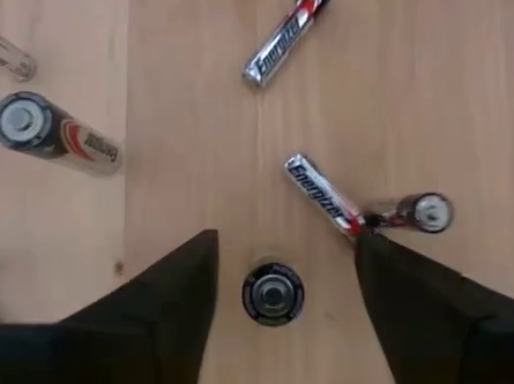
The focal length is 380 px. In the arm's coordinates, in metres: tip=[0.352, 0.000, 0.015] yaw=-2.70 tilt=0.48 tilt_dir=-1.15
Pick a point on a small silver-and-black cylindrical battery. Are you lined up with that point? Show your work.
Small silver-and-black cylindrical battery: pixel (273, 292)
Spot straight below the gripper: (288, 242)
Error right in the image ≈ -0.006 m
Error up in the image ≈ -0.016 m
Image right, in the arm's axes = (cos(yaw), sin(yaw)) = (cos(-2.70), sin(-2.70)) = (-0.904, -0.427)
Image up, in the arm's axes = (-sin(yaw), cos(yaw)) = (0.427, -0.904)
Move = error right × image right + error up × image up = -0.006 × (-0.904, -0.427) + (-0.016) × (0.427, -0.904) = (-0.001, 0.017) m
Goal = tip + move = (0.352, 0.000) + (-0.001, 0.017) = (0.351, 0.017) m
Length of the move = √((-0.001)² + 0.017²) = 0.017 m
Lined up (within 0.02 m)? 0.017 < 0.02, so yes
